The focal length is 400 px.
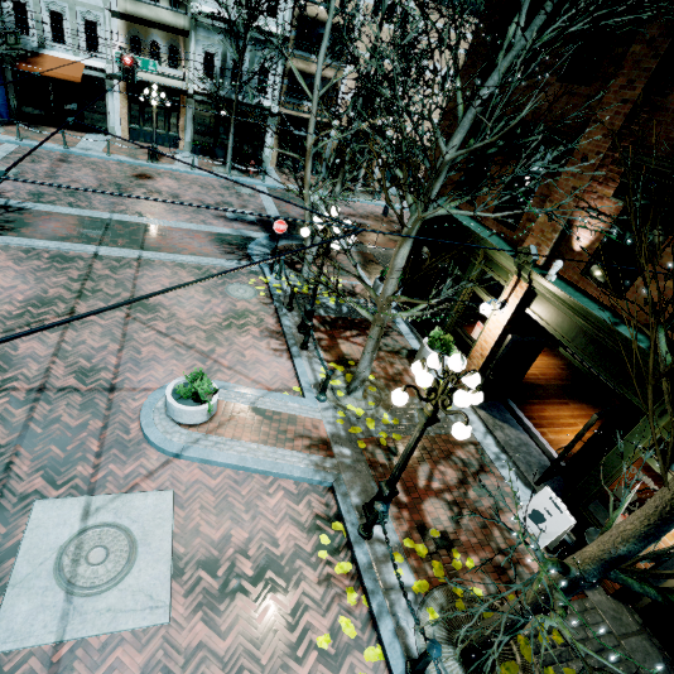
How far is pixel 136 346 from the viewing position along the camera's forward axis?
9596 millimetres

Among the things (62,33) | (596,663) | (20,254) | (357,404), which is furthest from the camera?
(62,33)

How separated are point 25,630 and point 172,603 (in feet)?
5.68

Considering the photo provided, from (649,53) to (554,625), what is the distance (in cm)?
870

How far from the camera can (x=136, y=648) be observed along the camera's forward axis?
4.94 metres

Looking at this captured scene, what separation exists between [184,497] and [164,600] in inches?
63.9

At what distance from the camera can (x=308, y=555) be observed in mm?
6552

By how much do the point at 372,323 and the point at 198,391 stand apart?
12.9 ft

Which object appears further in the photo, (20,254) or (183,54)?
(183,54)

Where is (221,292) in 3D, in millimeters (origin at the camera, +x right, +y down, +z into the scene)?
(-3727, -1412, 12736)

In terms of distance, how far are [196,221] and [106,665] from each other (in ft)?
50.8

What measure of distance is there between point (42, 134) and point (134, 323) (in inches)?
734

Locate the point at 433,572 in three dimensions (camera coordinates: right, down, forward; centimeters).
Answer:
(160, 396, 680)

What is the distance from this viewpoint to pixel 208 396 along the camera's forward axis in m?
8.05

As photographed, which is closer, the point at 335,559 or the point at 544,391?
the point at 335,559

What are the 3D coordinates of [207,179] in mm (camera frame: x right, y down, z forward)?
(-7257, -8695, 22255)

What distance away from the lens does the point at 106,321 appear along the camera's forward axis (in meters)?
10.1

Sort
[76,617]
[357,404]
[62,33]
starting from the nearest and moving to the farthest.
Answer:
[76,617] < [357,404] < [62,33]

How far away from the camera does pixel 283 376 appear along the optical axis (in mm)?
10117

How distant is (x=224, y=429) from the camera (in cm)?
807

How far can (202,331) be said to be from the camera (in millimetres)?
10783

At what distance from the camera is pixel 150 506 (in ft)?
21.2

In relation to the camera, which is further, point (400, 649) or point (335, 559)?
point (335, 559)
